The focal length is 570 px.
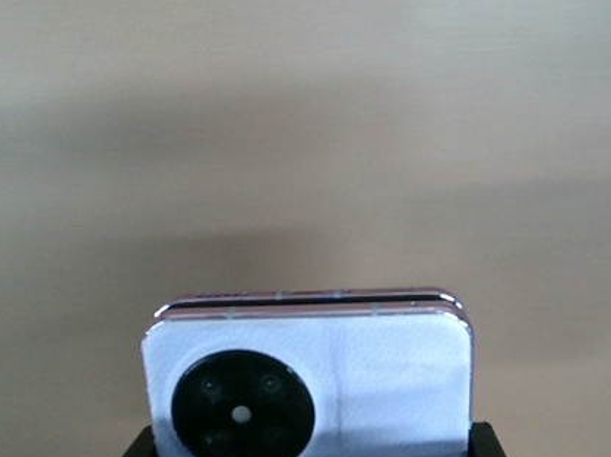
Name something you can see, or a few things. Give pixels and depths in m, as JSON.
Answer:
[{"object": "phone", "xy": [312, 428], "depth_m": 0.134}]

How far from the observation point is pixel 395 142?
0.24 meters

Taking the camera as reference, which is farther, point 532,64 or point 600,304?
point 600,304

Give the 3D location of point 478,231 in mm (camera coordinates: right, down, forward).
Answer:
(78, 1, 247)

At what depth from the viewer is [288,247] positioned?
0.832ft

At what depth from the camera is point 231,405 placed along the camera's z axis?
0.13 m

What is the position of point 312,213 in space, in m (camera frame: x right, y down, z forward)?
(0.003, -0.006, 0.249)

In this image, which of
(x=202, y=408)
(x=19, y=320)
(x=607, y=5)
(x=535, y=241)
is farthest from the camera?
(x=19, y=320)

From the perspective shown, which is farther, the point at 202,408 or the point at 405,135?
the point at 405,135

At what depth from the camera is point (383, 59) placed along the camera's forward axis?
228 millimetres

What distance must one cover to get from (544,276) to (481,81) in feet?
0.31

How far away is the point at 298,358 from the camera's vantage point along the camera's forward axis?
0.13 m

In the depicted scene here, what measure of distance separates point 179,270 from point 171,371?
13.0 cm

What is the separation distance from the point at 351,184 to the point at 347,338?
4.84 inches

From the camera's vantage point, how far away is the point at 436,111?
0.23 m

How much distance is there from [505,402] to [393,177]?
0.13 meters

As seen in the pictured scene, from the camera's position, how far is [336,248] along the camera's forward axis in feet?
0.83

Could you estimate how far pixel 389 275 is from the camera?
25.5cm
